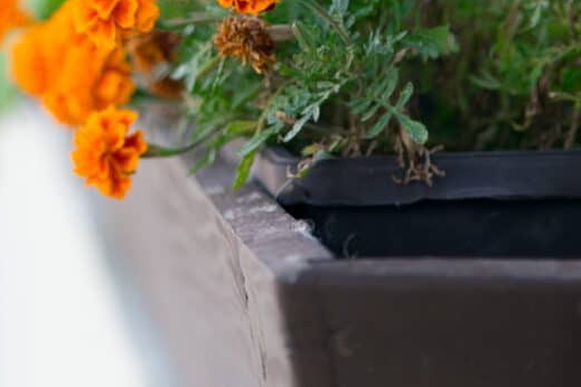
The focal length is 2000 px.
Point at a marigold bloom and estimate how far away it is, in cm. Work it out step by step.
Pixel: (69, 69)
Edge pixels: (16, 41), (127, 100)
Size in the image = √((127 - 16)² + (100 - 41)²) = 126 px
True size ≈ 6.0 cm
Depth = focal length × true size / size in the image = 2000 × 6.0 / 126 = 95.2 cm
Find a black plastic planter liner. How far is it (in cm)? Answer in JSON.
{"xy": [446, 204], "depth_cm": 82.7}
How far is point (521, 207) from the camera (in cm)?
83.0
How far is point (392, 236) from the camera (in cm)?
83.1
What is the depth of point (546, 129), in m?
0.881
